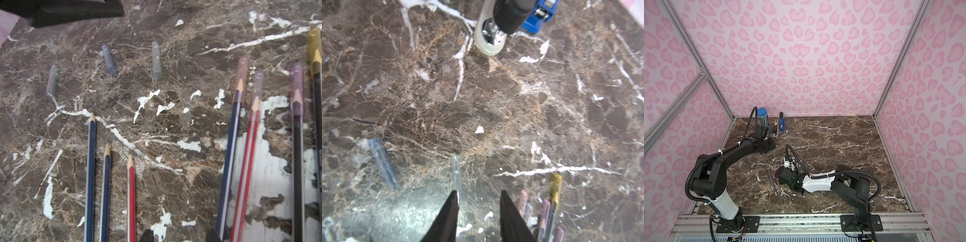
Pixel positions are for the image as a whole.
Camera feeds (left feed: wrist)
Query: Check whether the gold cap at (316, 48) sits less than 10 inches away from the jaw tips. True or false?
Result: true
